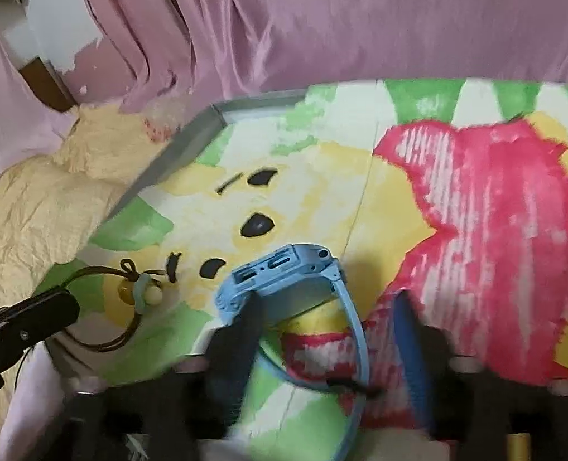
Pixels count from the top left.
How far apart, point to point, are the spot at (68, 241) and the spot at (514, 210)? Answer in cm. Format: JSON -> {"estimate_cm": 100.6}
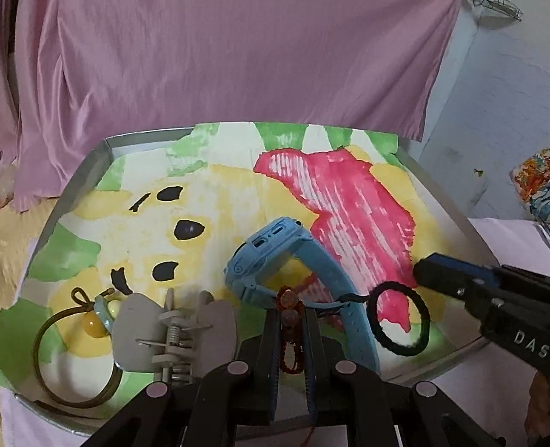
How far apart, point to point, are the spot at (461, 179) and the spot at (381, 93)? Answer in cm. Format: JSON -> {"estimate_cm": 59.1}
